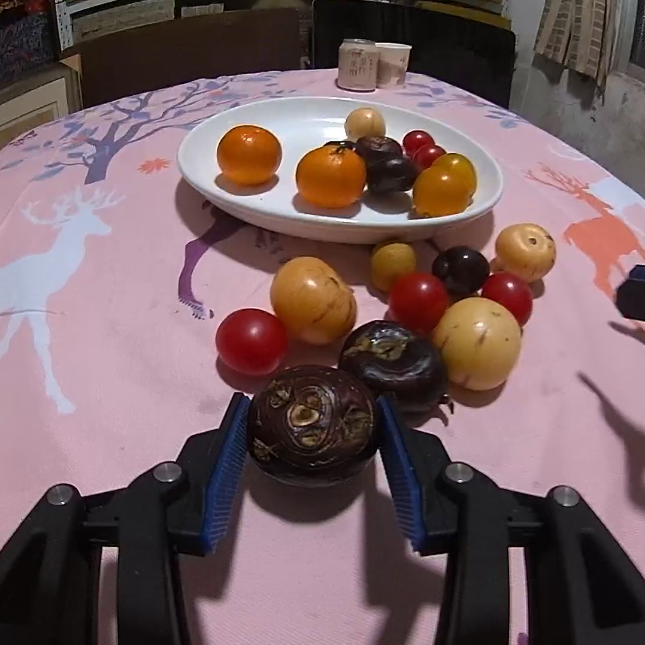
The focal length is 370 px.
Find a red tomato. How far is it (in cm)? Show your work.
Position in the image: (251, 339)
Opposite edges: (219, 326), (284, 358)
Span in the image = √((284 − 219)² + (358 − 326)²) = 72 px
True span ≈ 3.0 cm
Distance = focal length × true span / span in the image = 370 × 3.0 / 72 = 15.4 cm
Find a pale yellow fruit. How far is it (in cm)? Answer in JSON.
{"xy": [477, 344], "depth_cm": 13.9}
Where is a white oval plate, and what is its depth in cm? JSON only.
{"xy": [293, 122], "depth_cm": 34.4}
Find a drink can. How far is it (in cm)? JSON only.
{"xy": [359, 64], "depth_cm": 49.4}
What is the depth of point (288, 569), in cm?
10.4
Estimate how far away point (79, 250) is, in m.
0.22
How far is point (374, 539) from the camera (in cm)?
11.2
